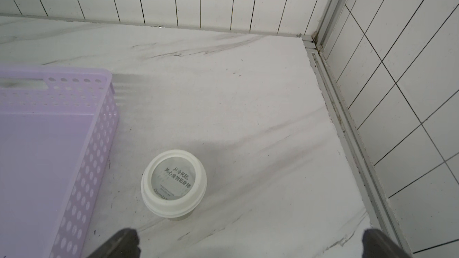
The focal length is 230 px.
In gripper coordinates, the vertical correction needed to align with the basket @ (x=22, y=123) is 8.6 cm down.
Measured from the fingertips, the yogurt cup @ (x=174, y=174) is 20.3 cm away.
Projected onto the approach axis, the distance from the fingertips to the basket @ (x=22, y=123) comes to 23.6 cm.
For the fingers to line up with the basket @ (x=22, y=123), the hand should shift 34.3 cm left.
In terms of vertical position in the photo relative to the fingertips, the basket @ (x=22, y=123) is further up.
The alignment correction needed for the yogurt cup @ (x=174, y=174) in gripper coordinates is 9.1 cm left and 10.0 cm down.
